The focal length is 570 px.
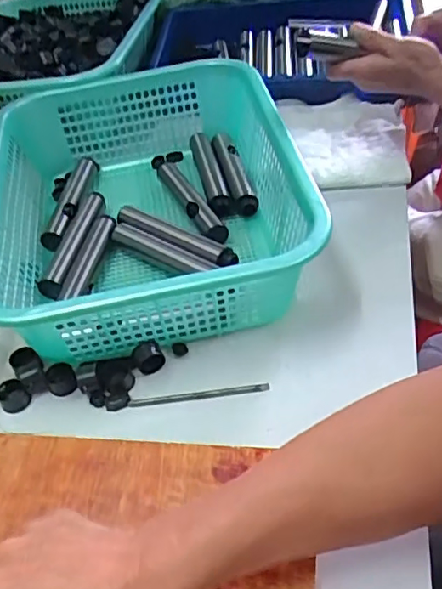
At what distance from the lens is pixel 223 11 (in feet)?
2.74

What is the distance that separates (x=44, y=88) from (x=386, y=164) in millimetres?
393

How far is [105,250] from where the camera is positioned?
0.59 meters

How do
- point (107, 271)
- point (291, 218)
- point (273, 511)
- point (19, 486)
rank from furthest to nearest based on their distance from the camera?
point (107, 271)
point (291, 218)
point (19, 486)
point (273, 511)

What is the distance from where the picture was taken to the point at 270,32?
2.545 ft

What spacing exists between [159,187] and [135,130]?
8.3cm

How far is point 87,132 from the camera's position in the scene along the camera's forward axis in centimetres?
69.7

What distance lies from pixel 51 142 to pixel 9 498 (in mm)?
433

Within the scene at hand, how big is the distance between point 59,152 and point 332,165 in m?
0.32

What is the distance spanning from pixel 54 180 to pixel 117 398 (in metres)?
0.34

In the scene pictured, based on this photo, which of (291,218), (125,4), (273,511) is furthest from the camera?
(125,4)

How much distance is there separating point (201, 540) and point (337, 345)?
0.887ft

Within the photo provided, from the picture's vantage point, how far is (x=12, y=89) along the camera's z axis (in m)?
0.68

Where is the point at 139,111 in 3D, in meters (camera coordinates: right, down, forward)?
(-0.095, -0.213, 0.693)

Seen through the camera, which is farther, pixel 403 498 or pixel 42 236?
pixel 42 236

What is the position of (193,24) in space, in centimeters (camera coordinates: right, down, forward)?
(-3.9, -38.0, 84.8)

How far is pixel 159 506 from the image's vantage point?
390 mm

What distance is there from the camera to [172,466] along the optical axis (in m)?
0.41

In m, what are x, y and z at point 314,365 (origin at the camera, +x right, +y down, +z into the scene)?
(0.083, 0.063, 0.502)

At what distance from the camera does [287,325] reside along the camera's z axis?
0.53m

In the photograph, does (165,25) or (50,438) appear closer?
(50,438)

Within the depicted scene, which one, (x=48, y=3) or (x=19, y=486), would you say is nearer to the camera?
(x=19, y=486)

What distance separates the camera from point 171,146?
2.329 feet
